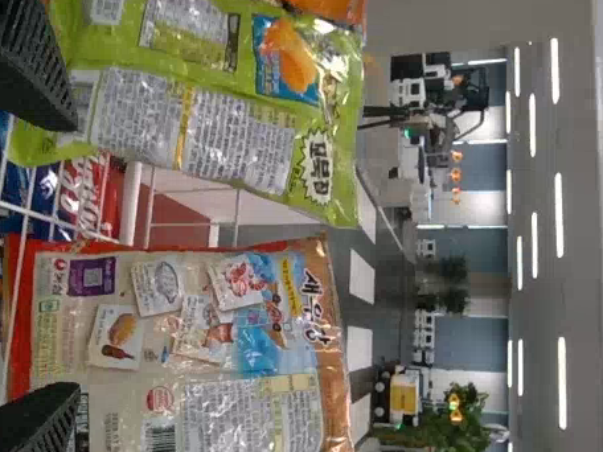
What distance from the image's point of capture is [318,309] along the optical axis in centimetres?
35.2

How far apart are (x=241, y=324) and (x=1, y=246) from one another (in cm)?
17.8

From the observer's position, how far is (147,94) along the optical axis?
325mm

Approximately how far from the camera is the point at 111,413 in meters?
0.294

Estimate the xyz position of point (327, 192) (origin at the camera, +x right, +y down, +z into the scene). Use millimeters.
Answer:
(18, -24, 377)

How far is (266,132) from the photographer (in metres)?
0.351

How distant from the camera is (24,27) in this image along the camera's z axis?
0.124m

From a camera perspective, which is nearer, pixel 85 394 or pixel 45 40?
pixel 45 40

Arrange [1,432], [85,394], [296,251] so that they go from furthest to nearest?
[296,251], [85,394], [1,432]

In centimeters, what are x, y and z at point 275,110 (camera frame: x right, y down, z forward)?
(-1.8, -7.8, 35.7)

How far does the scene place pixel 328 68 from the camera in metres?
0.399

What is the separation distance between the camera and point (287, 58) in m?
0.375

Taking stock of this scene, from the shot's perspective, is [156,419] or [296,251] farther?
[296,251]

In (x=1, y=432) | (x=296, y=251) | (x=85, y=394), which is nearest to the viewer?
(x=1, y=432)

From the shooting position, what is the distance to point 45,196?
0.362 m

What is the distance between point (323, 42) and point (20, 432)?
35.6 centimetres

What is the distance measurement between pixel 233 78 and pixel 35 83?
0.229m

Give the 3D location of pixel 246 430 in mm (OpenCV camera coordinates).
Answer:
(-33, 124, 307)

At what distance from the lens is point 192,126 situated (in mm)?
331

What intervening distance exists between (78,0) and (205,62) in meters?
0.091

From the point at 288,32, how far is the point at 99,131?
0.157 meters

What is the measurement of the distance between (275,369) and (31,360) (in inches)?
5.76
